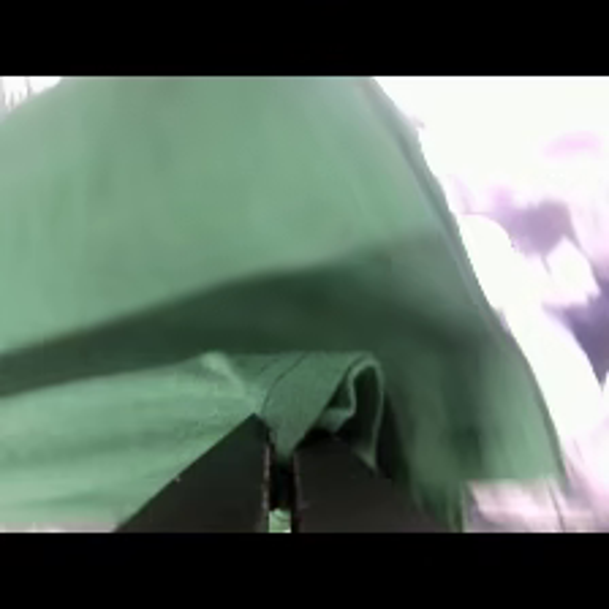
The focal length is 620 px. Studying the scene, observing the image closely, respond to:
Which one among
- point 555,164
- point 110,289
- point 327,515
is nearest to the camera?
point 327,515

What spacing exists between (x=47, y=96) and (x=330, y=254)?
0.131 metres

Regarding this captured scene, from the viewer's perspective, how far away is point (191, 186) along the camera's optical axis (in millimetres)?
225

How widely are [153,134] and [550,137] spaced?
13.1cm

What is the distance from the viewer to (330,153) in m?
0.199

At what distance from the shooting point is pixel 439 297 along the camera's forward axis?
0.201 metres

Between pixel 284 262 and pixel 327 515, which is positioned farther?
pixel 284 262

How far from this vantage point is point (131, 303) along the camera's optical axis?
24.3cm

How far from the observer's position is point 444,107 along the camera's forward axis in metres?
0.181

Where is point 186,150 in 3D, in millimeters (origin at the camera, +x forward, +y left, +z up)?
(221, 28, 67)

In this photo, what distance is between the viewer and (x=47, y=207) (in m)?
0.254

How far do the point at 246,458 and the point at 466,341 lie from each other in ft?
0.347

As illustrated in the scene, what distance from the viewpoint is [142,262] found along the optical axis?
0.239 meters

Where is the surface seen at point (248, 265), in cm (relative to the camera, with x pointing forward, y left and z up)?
(22.1, 0.6, 2.6)

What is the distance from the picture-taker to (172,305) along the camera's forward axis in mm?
236

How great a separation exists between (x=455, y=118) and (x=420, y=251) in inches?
1.60

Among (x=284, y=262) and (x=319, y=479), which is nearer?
(x=319, y=479)

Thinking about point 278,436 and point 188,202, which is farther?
point 188,202

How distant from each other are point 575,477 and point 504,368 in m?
0.045

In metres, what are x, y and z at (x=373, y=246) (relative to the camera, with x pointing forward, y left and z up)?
(0.202, -0.035, 0.030)

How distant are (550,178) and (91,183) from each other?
16.3 centimetres

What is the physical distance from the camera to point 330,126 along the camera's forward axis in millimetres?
197

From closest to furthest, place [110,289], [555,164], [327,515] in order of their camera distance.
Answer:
[327,515], [555,164], [110,289]
